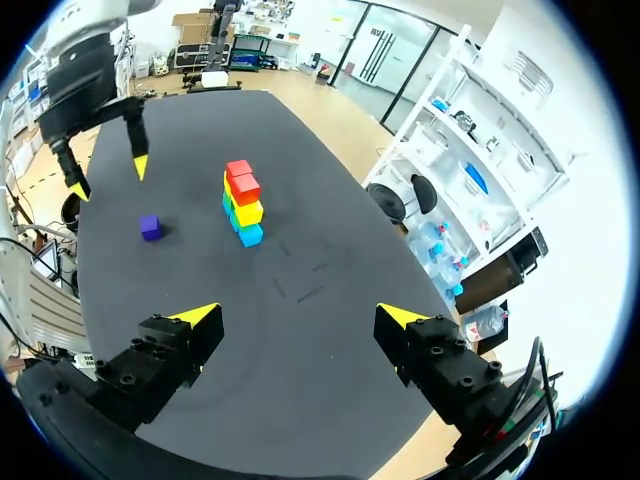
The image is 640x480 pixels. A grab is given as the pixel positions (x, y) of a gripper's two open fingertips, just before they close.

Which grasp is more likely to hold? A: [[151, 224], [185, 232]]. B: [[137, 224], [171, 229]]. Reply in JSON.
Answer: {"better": "B", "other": "finger_hits_object"}

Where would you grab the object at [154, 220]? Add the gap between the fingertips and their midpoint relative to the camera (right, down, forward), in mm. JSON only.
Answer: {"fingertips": [[138, 234], [166, 228]], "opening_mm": 54, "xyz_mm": [-257, -3, 287]}

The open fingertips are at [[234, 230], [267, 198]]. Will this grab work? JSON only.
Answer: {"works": false, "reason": "slips"}

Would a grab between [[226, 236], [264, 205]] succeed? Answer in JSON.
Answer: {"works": false, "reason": "slips"}

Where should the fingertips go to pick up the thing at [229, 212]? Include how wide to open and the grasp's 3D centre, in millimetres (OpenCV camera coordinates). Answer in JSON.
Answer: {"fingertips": [[219, 203], [260, 179]], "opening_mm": 81, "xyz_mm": [-94, -62, 293]}

